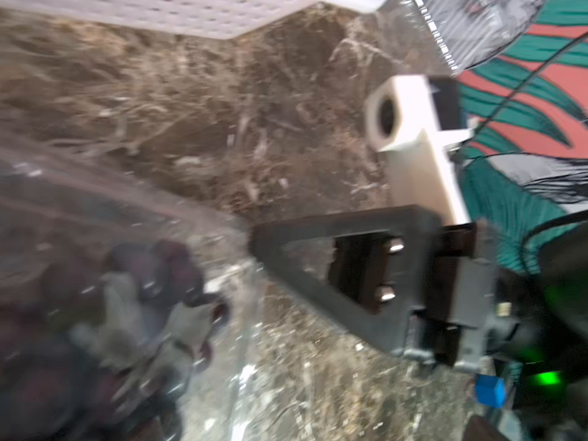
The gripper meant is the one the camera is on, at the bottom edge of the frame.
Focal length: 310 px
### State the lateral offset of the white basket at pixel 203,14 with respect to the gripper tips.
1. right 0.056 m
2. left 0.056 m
2. left 0.056 m

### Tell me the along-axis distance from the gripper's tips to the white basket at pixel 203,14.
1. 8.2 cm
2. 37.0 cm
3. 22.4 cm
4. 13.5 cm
4. 13.5 cm

